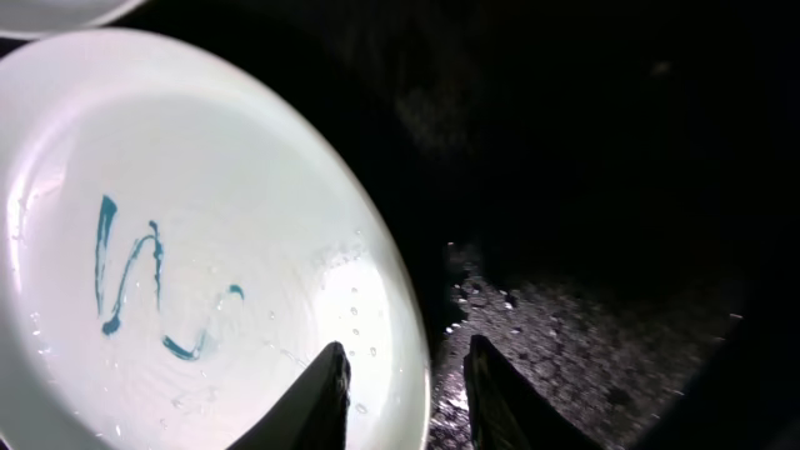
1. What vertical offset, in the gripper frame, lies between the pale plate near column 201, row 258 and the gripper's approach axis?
Up by 0.7 centimetres.
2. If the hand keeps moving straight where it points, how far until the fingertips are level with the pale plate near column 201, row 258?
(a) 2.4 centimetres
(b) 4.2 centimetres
b
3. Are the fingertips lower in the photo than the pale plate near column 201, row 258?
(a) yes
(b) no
a
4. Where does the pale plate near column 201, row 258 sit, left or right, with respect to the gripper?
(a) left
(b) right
a
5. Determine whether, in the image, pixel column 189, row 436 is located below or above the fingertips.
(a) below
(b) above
a
